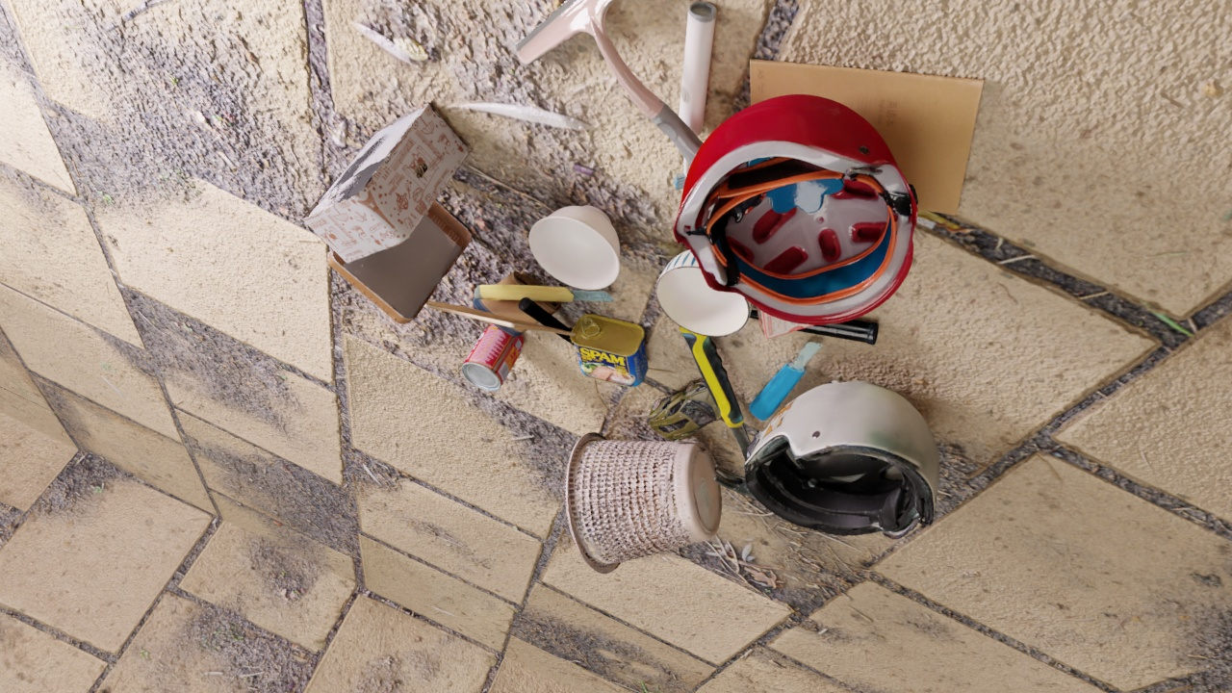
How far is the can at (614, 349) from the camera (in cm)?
125.0
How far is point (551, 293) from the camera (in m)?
1.195
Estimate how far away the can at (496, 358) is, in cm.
133.6
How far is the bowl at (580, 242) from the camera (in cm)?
108.0
